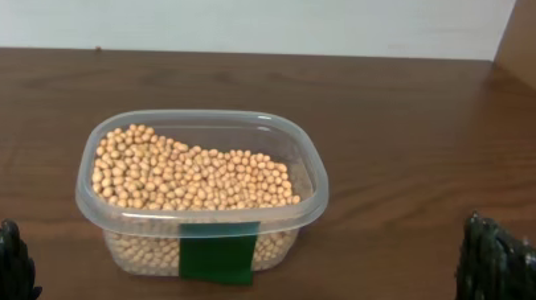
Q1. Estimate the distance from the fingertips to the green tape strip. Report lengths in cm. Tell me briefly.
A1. 18.1 cm from the fingertips.

